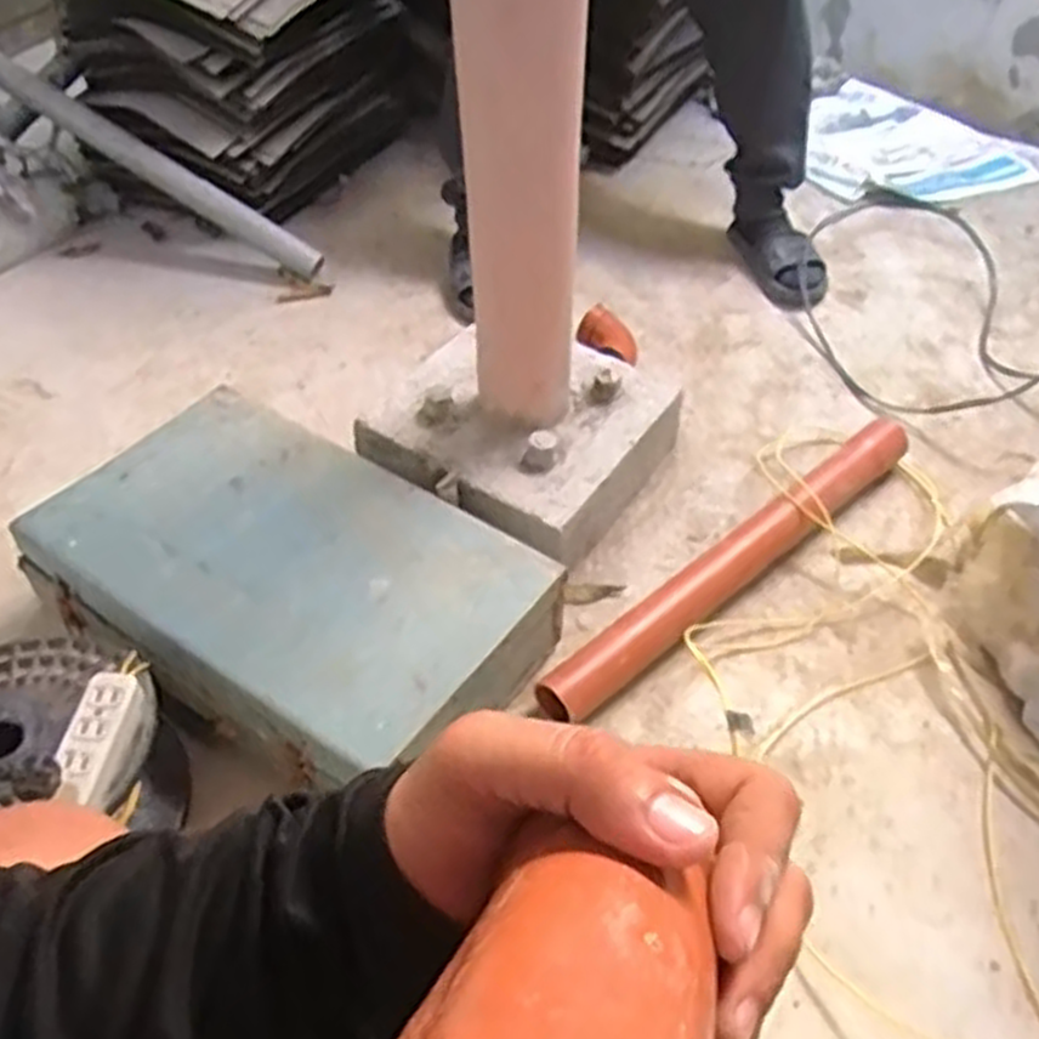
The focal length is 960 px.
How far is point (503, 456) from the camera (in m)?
1.145
